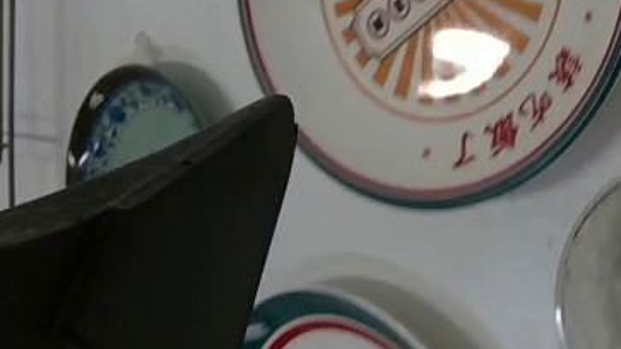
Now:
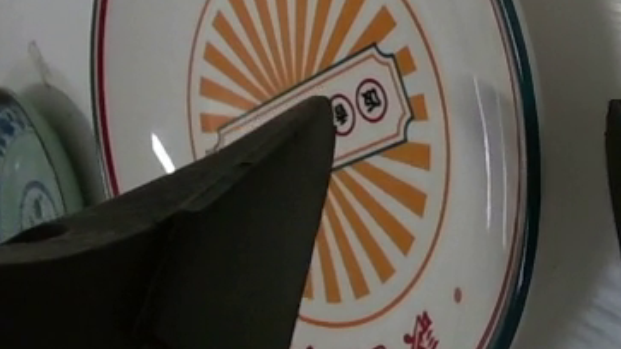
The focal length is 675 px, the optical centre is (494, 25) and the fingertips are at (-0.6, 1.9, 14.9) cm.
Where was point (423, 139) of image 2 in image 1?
out of view
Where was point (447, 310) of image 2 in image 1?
[581, 33]
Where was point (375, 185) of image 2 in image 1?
out of view
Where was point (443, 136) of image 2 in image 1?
out of view
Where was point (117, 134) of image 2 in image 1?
[264, 41]
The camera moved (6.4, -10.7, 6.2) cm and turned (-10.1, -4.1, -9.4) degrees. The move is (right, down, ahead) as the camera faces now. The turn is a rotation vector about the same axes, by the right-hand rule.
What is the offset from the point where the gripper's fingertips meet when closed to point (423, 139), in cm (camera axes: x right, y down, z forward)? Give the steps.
Same point in image 1: out of view, so can't triangulate
Depth by eye: about 18.3 cm
Right of the camera = (x - centre x) * depth / focal length = (423 - 494) * 18.3 / 675 = -1.9 cm
Down from the camera = (y - centre y) * depth / focal length = (139 - 25) * 18.3 / 675 = 3.1 cm
From the fingertips = (right, down, depth) - fingertips = (-1.9, 3.1, 18.3) - (-0.6, 1.9, 14.9) = (-1.3, 1.2, 3.4) cm
If I closed now, would that point be between the fingertips? no
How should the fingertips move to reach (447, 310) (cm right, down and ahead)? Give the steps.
Same point in image 1: (581, 33)
Lens distortion: small
Corrected for the turn = (581, 33) rotated by (10.1, 4.1, 9.4) degrees = (639, -69)
Disparity in y = -69 - 310 = -379 px
Pixels from centre = -69 - 25 = -94 px
Depth = (focal length * move down - pixels from centre * move ahead) / disparity = (675 * (-10.7) - (-94) * 6.2) / (-379) = (-7222.5 - (-582.8)) / (-379) = -6639.7 / (-379) = 17.5 cm
Right of the camera = (x - centre x) * depth / focal length = (447 - 494) * 17.5 / 675 = -1.2 cm
Down from the camera = (y - centre y) * depth / focal length = (310 - 25) * 17.5 / 675 = 7.4 cm
From the fingertips = (right, down, depth) - fingertips = (-1.2, 7.4, 17.5) - (-0.6, 1.9, 14.9) = (-0.6, 5.5, 2.6) cm
If I closed now, would that point be between the fingertips? no
